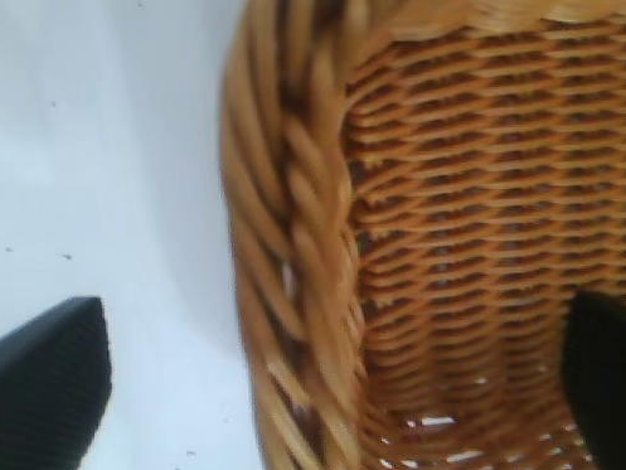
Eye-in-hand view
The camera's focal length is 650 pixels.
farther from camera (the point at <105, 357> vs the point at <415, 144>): The point at <415, 144>.
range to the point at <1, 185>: 17.2 cm.
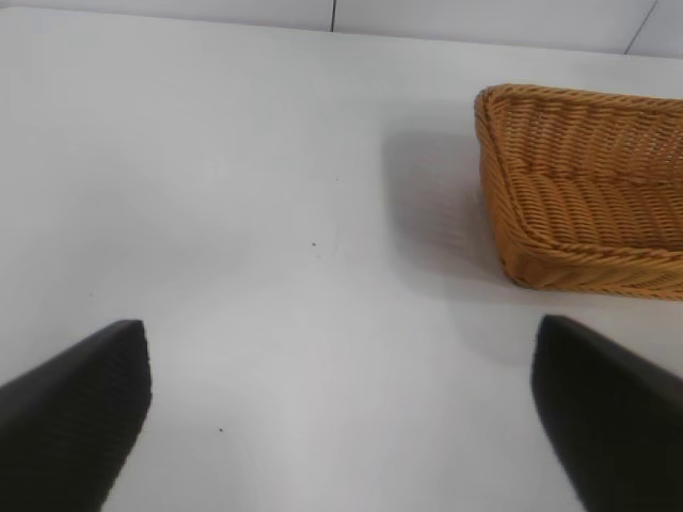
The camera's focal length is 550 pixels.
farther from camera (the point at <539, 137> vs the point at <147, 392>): The point at <539, 137>.
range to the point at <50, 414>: 8.6 cm.
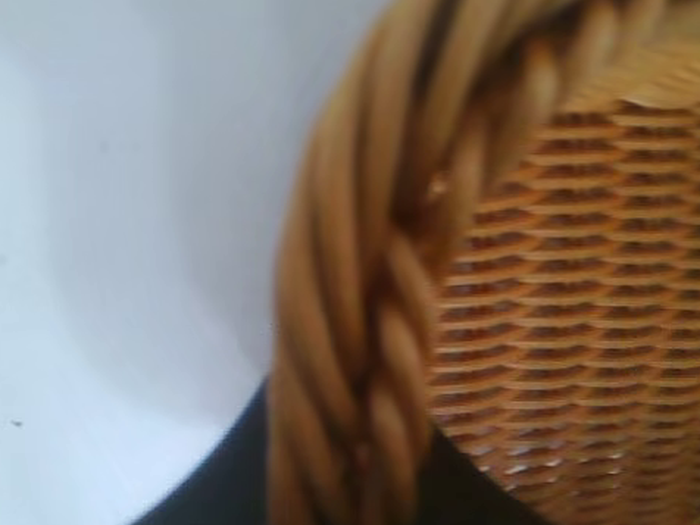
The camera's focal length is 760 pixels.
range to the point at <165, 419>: 20.0 cm.
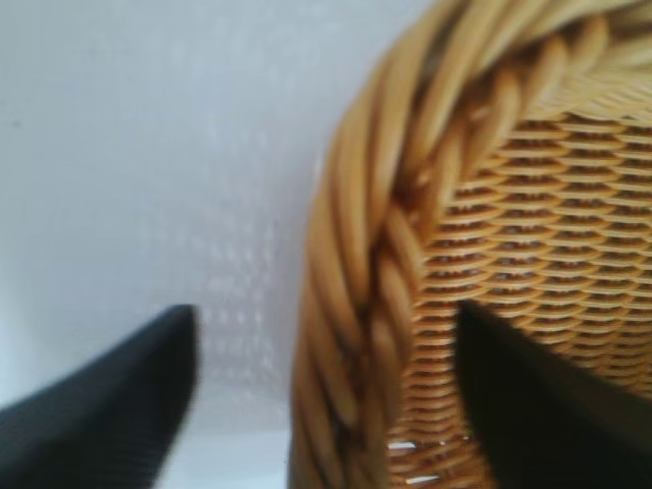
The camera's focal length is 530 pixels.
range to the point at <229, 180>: 15.2 cm.
